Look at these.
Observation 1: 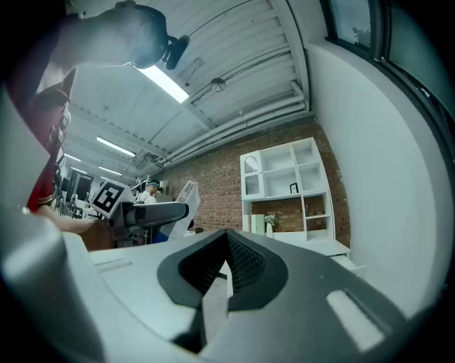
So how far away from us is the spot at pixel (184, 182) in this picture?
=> In camera coordinates, the spot at pixel (184, 182) has a depth of 2.72 m.
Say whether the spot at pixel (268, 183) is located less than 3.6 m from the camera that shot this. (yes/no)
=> yes
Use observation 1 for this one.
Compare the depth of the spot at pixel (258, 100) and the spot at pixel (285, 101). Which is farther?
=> Depth comparison of the spot at pixel (258, 100) and the spot at pixel (285, 101): the farther is the spot at pixel (258, 100).
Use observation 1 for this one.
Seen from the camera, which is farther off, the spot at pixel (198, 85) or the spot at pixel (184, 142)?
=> Between the spot at pixel (198, 85) and the spot at pixel (184, 142), the more distant from the lens is the spot at pixel (184, 142).
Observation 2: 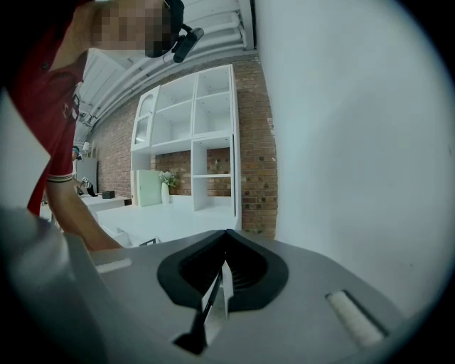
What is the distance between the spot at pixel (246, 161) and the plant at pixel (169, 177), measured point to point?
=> The segment joining the spot at pixel (246, 161) and the plant at pixel (169, 177) has a length of 0.73 m.
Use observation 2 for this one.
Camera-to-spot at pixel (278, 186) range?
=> In camera coordinates, the spot at pixel (278, 186) has a depth of 0.83 m.
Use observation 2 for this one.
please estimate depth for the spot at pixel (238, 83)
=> Seen from the camera, the spot at pixel (238, 83) lies at a depth of 0.91 m.
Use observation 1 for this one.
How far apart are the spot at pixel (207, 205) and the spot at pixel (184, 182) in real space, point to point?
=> As the crow flies, the spot at pixel (207, 205) to the spot at pixel (184, 182) is 1.08 m.
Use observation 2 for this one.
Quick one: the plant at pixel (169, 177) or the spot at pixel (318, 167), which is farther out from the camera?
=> Of the spot at pixel (318, 167) and the plant at pixel (169, 177), the more remote from the camera is the plant at pixel (169, 177).
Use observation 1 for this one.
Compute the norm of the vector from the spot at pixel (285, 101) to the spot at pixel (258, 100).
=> Measured in 3D, the distance from the spot at pixel (285, 101) to the spot at pixel (258, 100) is 0.57 m.
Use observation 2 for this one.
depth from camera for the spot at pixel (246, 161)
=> The estimated depth of the spot at pixel (246, 161) from the camera is 0.92 m.
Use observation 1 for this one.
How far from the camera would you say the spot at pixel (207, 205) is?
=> The depth of the spot at pixel (207, 205) is 2.09 m.
